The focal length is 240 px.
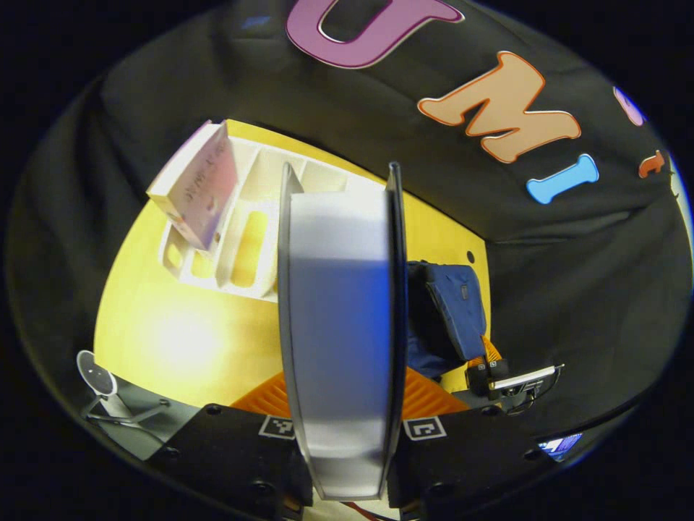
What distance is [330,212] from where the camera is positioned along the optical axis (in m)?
0.081

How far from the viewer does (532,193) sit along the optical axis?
0.519 metres

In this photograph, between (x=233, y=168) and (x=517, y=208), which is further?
(x=517, y=208)

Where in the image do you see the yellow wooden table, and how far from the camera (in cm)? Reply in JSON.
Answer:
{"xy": [177, 340], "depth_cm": 27.7}

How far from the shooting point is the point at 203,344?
29.8 centimetres

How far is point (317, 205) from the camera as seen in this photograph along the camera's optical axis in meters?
0.081

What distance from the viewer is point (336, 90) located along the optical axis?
0.359 m

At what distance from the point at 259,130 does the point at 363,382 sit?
647 mm

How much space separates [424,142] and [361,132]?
15.5cm

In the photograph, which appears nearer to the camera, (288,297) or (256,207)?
(288,297)

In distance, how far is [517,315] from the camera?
722mm

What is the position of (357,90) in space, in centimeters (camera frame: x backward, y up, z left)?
(-35.5, 39.7, -1.9)

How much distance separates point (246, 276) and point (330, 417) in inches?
13.98

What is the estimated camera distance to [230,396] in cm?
28.6

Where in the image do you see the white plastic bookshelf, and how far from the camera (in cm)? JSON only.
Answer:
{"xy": [249, 239], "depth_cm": 40.2}

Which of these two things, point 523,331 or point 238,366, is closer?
point 238,366

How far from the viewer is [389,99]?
365 mm

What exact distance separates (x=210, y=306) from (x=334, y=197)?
0.345m

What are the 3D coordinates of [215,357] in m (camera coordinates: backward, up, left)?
(-0.300, -0.175, 0.215)

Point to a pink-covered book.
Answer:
[199,184]
